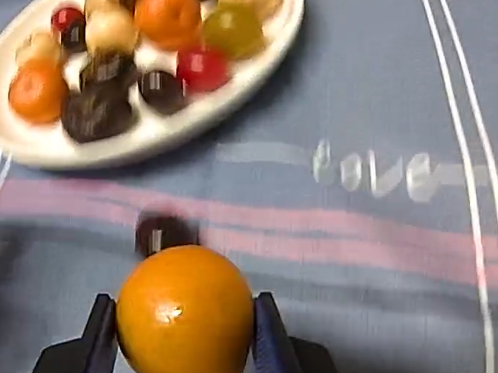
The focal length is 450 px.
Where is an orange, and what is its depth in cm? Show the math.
Position in the image: (183, 338)
Edge pixels: (117, 325), (253, 325)
Apparent size = 253 - 117 = 136 px
Physical size: about 3.4 cm
Distance from the camera = focal length * physical size / apparent size = 450 * 3.4 / 136 = 11.2 cm
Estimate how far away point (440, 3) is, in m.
0.259
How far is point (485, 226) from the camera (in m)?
0.179
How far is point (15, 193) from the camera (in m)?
0.292
